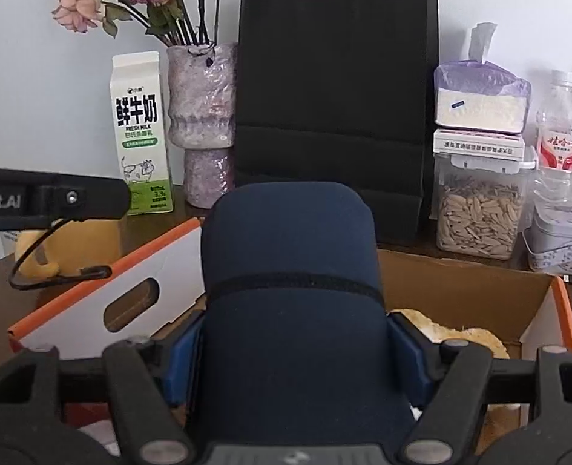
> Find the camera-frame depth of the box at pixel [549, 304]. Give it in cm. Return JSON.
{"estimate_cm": 29.4}
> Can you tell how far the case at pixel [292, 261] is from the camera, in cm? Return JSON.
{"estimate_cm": 12.2}
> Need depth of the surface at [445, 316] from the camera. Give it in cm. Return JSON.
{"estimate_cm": 35.3}
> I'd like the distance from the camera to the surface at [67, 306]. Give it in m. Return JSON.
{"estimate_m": 0.286}
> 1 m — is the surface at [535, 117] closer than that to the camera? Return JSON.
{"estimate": true}
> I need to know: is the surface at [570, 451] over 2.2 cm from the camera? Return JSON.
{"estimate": true}
